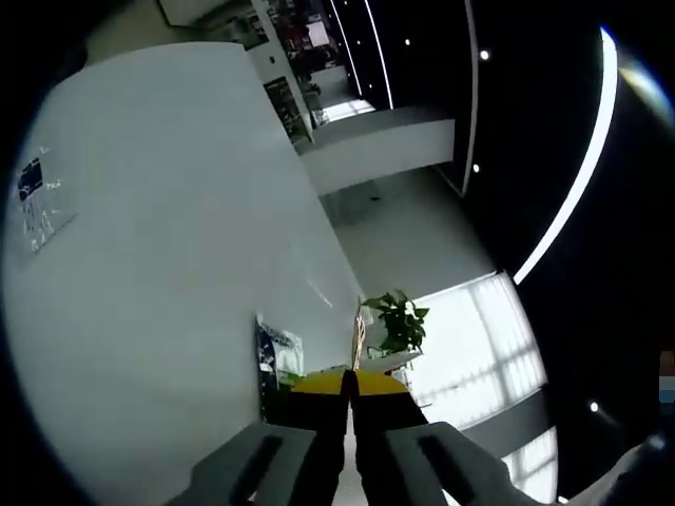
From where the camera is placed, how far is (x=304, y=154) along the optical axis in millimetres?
2275

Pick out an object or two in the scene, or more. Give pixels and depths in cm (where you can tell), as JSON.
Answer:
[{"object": "potted plant", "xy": [396, 322], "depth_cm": 113.5}, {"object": "thin strip", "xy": [358, 339]}, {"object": "dark label", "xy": [32, 177]}, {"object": "green sachet", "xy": [276, 358], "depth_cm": 24.4}]

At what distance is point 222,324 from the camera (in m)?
0.176

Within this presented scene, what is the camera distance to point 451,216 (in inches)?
119.26

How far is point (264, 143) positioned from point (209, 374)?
1.567 ft

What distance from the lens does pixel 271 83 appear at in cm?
266.8

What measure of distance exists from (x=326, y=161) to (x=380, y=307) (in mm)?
1969

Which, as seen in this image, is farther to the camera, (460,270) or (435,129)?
(460,270)

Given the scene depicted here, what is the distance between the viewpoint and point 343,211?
341.5 centimetres

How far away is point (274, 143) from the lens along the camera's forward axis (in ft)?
1.709

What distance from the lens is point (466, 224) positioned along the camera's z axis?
115.45 inches

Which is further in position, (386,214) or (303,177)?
(386,214)

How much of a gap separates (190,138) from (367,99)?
6418 millimetres

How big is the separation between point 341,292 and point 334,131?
7.673 ft

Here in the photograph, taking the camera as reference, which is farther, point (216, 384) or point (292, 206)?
point (292, 206)

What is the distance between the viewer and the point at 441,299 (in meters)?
2.584

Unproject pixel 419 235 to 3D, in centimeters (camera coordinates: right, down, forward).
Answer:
(100.6, -44.1, 298.9)

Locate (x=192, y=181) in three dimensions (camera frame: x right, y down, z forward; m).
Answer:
(-0.158, -0.087, 0.175)
